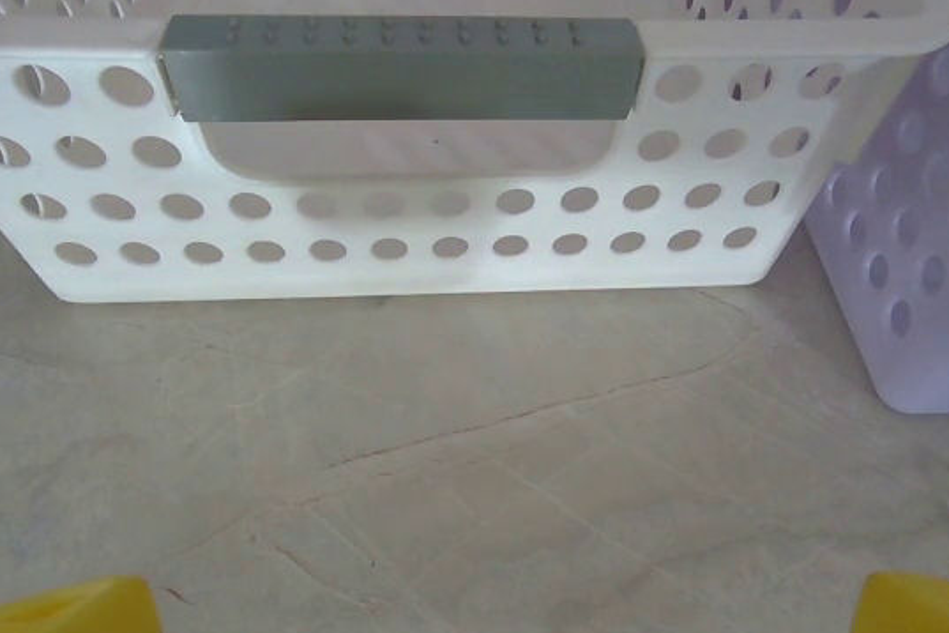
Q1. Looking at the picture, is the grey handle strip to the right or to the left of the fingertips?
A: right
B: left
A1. B: left

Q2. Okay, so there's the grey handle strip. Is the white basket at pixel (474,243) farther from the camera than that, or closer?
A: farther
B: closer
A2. A: farther

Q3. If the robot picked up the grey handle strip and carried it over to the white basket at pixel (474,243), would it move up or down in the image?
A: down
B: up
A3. A: down

